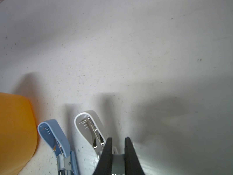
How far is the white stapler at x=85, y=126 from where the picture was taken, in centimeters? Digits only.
12.9
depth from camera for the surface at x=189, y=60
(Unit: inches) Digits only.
4.4
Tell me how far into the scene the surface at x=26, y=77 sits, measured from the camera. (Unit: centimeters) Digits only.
26.0
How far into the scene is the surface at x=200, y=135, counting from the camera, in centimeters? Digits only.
9.9
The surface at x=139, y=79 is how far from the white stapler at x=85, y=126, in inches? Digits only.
3.6
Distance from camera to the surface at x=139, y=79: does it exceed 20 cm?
nope
